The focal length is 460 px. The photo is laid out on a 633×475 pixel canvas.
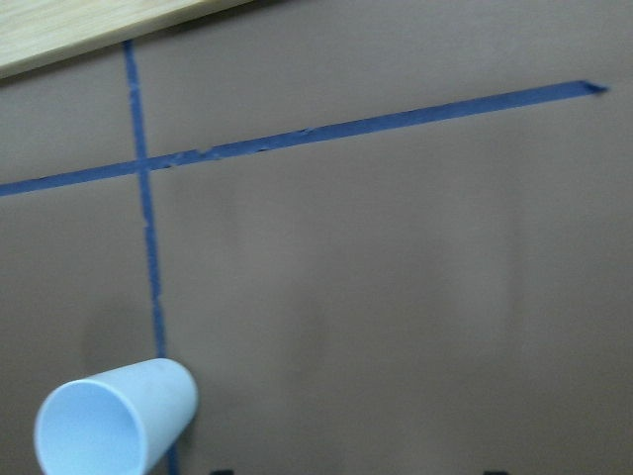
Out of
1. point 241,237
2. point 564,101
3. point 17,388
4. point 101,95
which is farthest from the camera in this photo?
point 17,388

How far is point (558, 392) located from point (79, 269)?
1.184 feet

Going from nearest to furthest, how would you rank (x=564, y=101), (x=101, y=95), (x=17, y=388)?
(x=564, y=101) → (x=101, y=95) → (x=17, y=388)

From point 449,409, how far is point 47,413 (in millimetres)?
256

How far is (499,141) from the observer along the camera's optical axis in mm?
292

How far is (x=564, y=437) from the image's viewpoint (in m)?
0.288

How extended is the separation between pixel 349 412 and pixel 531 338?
0.131 meters

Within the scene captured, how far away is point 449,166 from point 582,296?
4.52 inches

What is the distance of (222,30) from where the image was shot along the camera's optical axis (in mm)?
334

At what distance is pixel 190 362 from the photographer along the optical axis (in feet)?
1.143

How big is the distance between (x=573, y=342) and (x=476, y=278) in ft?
0.229

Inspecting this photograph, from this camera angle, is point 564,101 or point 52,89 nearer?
point 564,101

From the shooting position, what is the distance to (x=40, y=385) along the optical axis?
1.254 feet

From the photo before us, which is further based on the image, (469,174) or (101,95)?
(101,95)

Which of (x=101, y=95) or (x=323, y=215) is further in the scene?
(x=101, y=95)

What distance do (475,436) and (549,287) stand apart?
0.109 meters

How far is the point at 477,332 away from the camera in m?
0.299

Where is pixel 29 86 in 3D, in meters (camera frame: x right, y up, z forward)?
(-0.238, 0.123, 0.375)

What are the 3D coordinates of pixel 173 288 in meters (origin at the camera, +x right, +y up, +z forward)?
(-0.110, -0.040, 0.350)

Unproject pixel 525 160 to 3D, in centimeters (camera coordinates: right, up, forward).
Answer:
(13.1, 4.8, 28.9)

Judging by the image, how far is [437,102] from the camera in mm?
300

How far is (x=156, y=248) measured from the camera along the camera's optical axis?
13.88 inches

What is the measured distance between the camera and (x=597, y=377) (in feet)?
0.928
